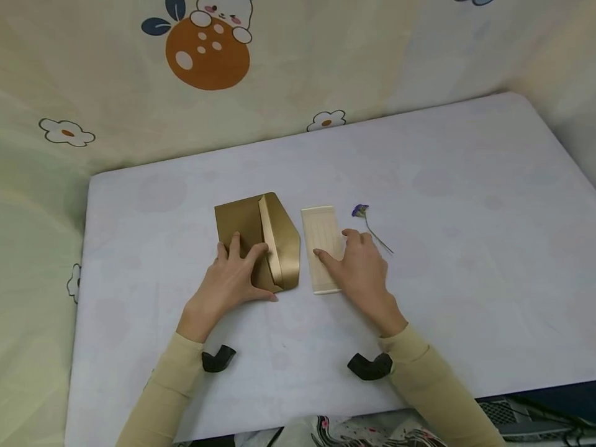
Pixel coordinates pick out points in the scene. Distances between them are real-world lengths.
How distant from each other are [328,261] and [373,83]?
0.40m

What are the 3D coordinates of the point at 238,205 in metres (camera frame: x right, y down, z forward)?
(-0.122, -0.040, 0.589)

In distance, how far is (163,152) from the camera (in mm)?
653

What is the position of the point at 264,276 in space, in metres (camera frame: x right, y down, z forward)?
(-0.061, 0.106, 0.516)

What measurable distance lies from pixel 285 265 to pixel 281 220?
0.10 metres

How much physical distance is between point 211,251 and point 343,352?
310 mm

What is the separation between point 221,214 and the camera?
588 mm

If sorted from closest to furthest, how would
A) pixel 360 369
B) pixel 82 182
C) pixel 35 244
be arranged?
pixel 360 369 → pixel 35 244 → pixel 82 182

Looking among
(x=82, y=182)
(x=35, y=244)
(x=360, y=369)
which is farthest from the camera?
(x=82, y=182)

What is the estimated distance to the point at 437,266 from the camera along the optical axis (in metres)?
0.52

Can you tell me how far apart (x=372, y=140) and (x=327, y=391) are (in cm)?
54.0

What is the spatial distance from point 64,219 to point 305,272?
0.51 m

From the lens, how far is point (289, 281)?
52.7cm

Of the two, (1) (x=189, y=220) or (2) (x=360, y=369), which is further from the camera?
(1) (x=189, y=220)

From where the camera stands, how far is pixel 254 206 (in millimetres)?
581

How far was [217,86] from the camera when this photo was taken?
1.657 feet

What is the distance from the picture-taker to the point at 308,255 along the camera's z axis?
54.7 centimetres

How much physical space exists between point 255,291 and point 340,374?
19.9 centimetres

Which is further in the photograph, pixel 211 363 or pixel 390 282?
pixel 390 282

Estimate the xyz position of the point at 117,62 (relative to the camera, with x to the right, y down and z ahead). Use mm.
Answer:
(-280, -277, 429)

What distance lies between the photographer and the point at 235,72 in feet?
1.59

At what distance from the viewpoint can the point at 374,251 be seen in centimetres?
44.9
